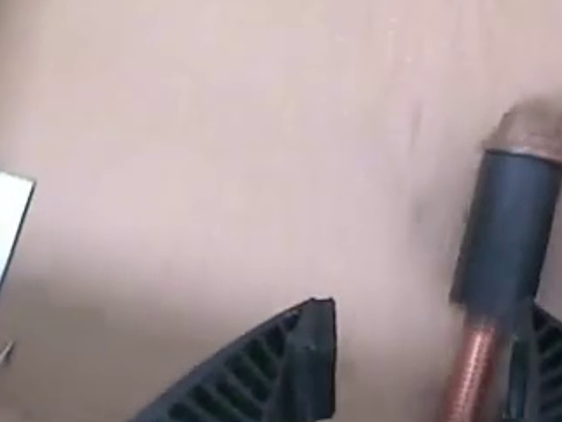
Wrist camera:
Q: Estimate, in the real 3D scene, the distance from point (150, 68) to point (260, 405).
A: 103 millimeters
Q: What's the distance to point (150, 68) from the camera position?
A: 188 millimeters
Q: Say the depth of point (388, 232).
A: 177 millimeters
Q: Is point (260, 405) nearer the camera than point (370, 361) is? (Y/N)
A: Y
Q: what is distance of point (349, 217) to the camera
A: 178 millimeters
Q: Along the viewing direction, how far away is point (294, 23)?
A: 185 millimeters
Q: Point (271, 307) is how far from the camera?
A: 180 millimeters
